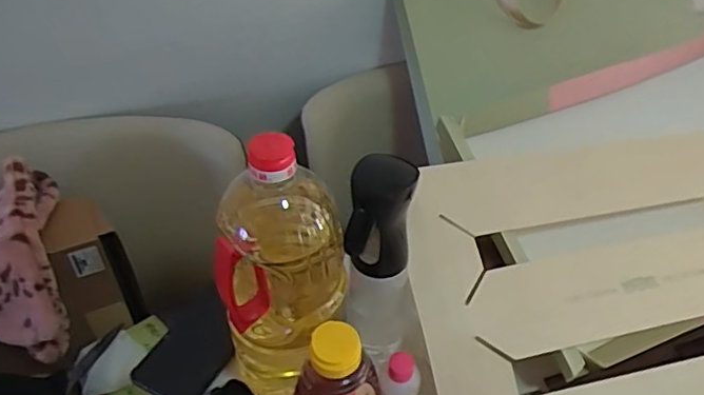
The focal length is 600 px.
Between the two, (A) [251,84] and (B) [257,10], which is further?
(A) [251,84]

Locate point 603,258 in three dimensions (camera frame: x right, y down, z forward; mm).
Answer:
(245, 59, 585)

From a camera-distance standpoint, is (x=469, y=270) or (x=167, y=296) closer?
(x=469, y=270)

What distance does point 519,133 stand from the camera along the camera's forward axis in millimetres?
698

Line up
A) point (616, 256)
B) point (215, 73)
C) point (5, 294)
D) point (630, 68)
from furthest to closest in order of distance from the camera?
1. point (215, 73)
2. point (630, 68)
3. point (5, 294)
4. point (616, 256)

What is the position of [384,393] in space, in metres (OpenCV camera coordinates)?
(0.029, 0.174, 0.536)

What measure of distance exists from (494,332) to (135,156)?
1.779 feet

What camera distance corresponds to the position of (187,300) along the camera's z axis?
836 mm

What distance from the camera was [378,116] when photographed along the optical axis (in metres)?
0.85

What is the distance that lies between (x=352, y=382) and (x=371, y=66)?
544 mm

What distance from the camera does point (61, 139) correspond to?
2.661 feet

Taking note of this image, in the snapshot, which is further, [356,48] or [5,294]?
[356,48]

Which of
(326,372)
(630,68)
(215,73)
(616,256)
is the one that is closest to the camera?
(326,372)

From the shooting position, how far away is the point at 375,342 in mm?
610

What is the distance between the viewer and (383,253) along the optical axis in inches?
20.17

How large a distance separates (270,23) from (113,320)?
0.43 meters

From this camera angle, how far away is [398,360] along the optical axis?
532 mm

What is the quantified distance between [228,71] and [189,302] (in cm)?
32.7

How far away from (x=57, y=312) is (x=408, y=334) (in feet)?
1.28

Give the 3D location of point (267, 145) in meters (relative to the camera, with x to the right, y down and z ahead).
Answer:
(-0.062, -0.038, 0.434)

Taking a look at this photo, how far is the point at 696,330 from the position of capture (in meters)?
0.56

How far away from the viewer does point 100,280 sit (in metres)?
0.72

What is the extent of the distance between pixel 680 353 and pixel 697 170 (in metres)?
0.21
